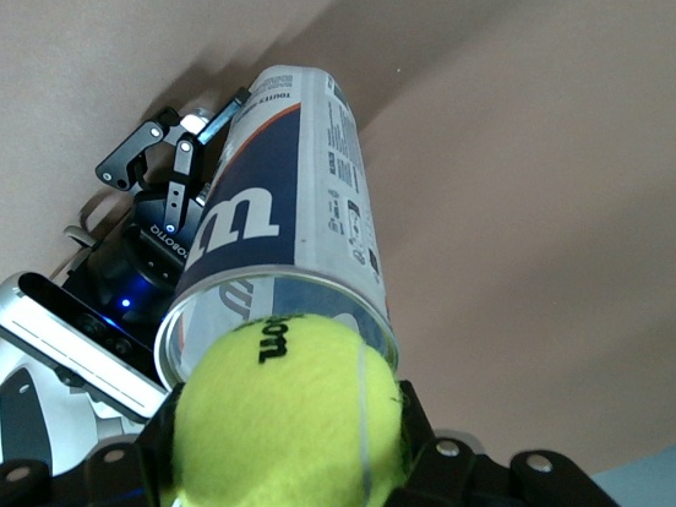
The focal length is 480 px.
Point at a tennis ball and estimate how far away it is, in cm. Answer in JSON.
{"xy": [285, 415], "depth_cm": 11.2}
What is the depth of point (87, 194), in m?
0.353
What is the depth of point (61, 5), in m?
0.273
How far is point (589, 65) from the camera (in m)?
0.301
